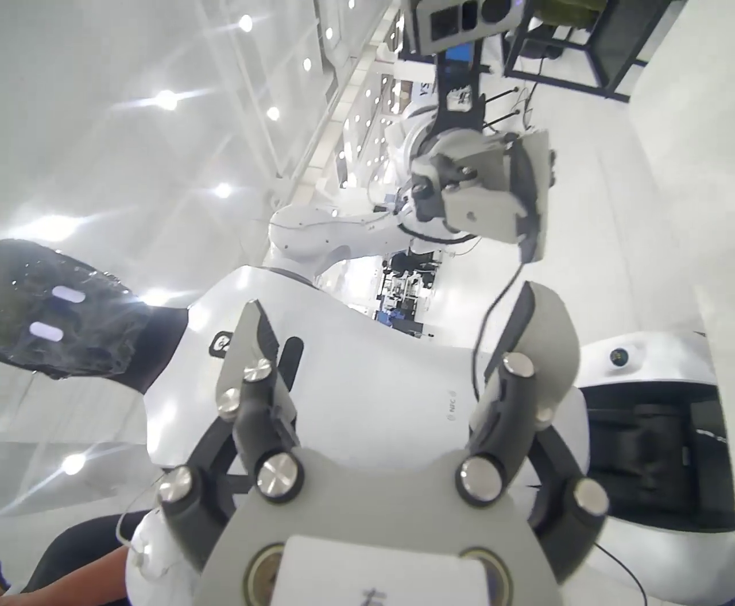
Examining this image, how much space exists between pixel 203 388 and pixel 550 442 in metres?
0.338

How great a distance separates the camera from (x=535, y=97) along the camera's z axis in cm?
271.5

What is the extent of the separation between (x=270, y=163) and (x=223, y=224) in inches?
55.05

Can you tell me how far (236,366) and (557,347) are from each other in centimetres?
10.7

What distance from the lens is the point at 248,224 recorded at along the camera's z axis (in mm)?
4460

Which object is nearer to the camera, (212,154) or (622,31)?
(622,31)

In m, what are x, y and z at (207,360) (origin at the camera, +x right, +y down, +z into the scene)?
(-0.197, 0.077, 0.313)

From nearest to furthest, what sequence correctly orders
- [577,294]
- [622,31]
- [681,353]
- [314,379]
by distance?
[314,379] < [681,353] < [622,31] < [577,294]

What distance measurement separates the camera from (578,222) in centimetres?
165.4

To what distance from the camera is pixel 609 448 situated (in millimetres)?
675

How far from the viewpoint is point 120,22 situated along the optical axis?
2027 millimetres

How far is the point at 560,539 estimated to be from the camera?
6.1cm

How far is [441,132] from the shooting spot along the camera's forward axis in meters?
0.219

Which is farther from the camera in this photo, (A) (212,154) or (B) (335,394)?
(A) (212,154)

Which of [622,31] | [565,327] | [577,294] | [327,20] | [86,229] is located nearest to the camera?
[565,327]

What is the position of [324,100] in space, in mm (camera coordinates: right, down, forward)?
(-1039, -3955, 5428)

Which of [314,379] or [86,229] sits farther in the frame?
[86,229]

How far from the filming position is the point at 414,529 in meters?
0.052

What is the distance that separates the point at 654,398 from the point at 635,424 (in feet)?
0.275

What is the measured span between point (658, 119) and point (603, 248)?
134.5 cm

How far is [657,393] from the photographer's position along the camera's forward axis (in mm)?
577

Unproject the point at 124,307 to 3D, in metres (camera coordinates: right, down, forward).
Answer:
(-0.353, 0.018, 0.362)

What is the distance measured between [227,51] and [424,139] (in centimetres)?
448.4
